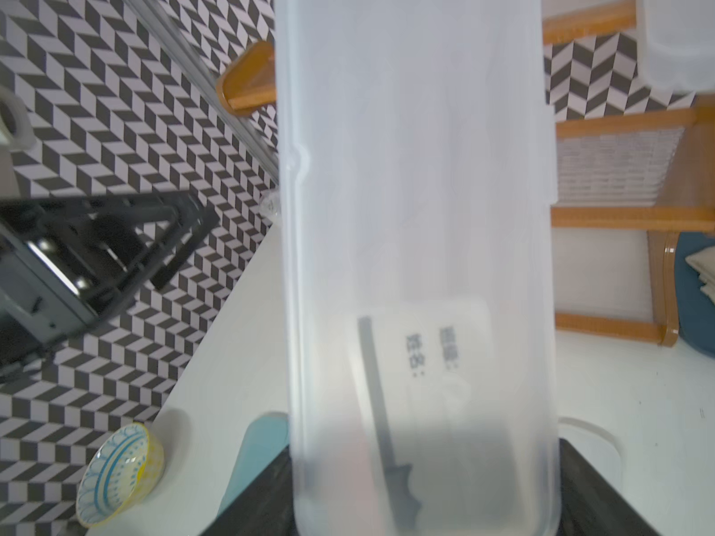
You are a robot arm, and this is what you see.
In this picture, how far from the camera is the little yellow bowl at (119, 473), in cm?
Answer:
52.5 centimeters
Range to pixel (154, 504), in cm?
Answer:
47.9 centimeters
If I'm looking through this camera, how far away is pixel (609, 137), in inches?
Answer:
10.8 inches
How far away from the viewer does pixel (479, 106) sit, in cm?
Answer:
8.2 centimeters
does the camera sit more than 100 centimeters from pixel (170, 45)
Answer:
no
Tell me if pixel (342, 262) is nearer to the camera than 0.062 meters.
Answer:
no
